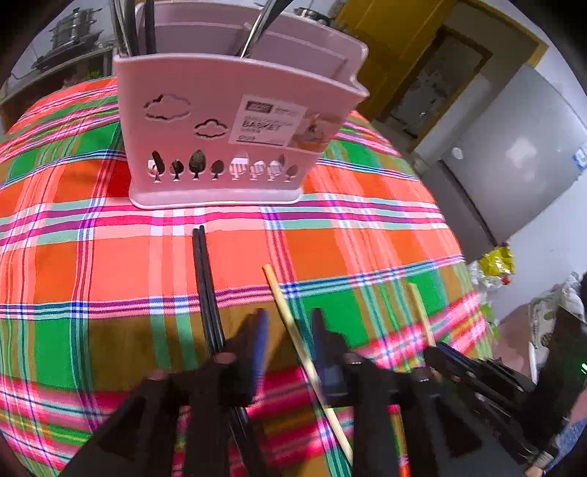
what is distance of pixel (420, 115) to the camera
(in cm) Roughly is fine. Answer in JSON.
=> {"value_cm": 280}
What is the depth value of pixel (258, 203)? (in cm) Roughly is fine. Answer in JSON.
=> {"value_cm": 17}
How much is the distance from pixel (167, 316) to pixel (258, 203)? (in cm) Roughly is fine. Answer in JSON.
=> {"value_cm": 11}
distance camera pixel (185, 375)
(in cm) Roughly is fine. Answer in JSON.
=> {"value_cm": 7}
depth from camera for pixel (164, 332)
(in cm) Roughly is fine. Answer in JSON.
=> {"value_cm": 11}
depth from camera for pixel (107, 266)
(in cm) Roughly is fine. Answer in JSON.
=> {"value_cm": 11}
how far away is pixel (225, 124) from the camera in this shot
(in cm) Roughly is fine. Answer in JSON.
=> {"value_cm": 11}
